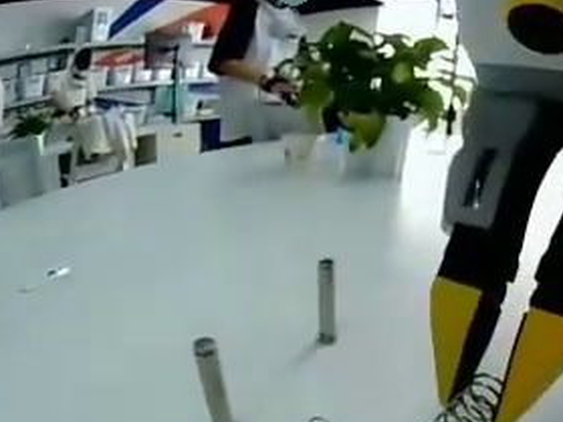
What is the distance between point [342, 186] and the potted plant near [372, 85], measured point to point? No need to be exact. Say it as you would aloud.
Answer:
Twenty centimetres.
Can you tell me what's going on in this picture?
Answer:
A gripper with yellow-tipped jaws is at a coiled spring over a white table with two upright metal posts, while a person stands behind a leafy plant and shelves line the background.
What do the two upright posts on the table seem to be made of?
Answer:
Shiny, silvery metal
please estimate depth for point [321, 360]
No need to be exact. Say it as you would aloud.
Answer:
Twenty-seven centimetres.
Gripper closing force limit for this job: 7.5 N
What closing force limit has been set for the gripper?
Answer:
7.5 N
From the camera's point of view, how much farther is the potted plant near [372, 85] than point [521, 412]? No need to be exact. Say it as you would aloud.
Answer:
Sixty-five centimetres.
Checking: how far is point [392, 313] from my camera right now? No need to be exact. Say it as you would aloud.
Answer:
Thirty-two centimetres.
